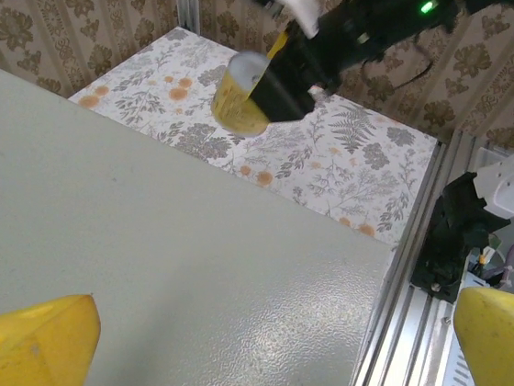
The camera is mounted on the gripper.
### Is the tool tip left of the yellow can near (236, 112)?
Nope.

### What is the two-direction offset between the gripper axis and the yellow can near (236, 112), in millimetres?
It's 39 mm to the left and 35 mm down in the gripper's frame.

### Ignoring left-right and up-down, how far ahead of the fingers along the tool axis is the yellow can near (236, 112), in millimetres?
About 314 mm along the axis.

